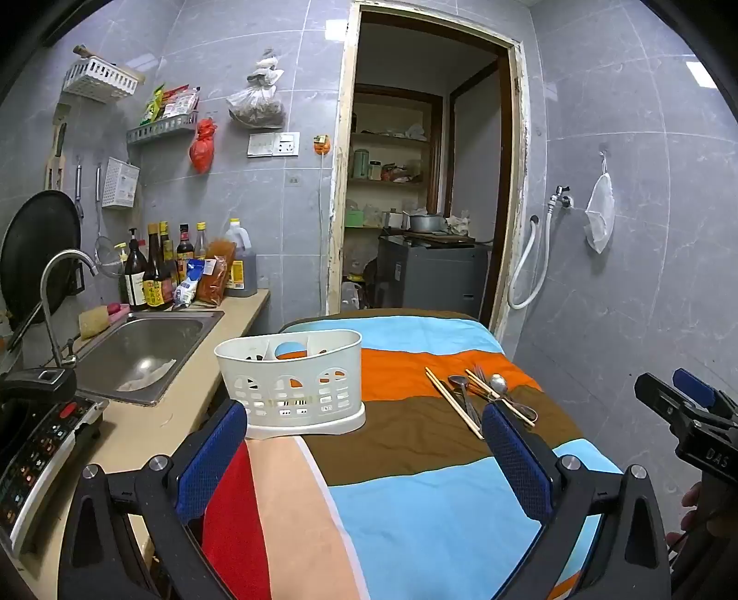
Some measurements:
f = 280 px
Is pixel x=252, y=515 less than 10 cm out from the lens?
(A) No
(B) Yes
A

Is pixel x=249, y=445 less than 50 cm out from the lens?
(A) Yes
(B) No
A

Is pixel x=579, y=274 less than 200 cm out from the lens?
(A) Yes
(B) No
A

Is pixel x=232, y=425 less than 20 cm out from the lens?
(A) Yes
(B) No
A

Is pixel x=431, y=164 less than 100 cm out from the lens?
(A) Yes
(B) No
B

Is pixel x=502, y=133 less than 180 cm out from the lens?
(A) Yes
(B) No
A

